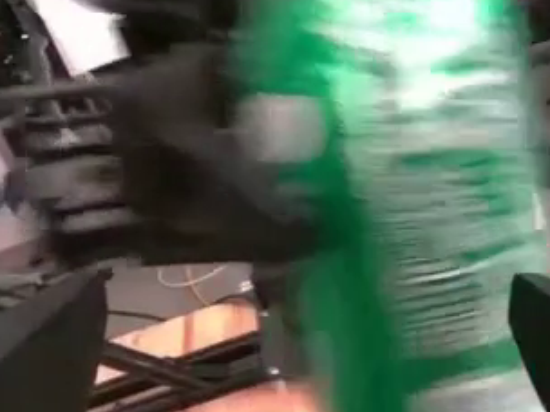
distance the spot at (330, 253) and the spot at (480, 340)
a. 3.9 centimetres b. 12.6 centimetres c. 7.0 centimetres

a

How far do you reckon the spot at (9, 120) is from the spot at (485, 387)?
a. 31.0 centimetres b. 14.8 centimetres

b

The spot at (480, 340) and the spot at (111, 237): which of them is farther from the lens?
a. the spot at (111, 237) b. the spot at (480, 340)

a

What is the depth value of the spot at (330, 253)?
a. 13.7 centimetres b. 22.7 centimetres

a

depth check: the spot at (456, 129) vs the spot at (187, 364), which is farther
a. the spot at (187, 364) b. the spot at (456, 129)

a

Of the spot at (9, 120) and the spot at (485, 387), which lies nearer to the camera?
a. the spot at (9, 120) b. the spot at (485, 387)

b

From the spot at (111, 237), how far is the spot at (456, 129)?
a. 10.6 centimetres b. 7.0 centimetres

a

